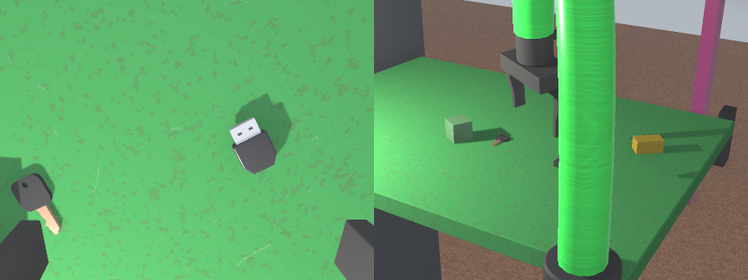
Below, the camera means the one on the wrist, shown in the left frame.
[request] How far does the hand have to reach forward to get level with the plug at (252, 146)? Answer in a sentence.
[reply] Measured along the approach axis, the fingertips are short of the plug at (252, 146) by 0.062 m.
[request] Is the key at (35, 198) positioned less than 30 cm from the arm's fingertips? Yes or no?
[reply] yes
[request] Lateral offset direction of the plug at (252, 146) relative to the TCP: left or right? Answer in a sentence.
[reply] The plug at (252, 146) lies to the gripper's right.
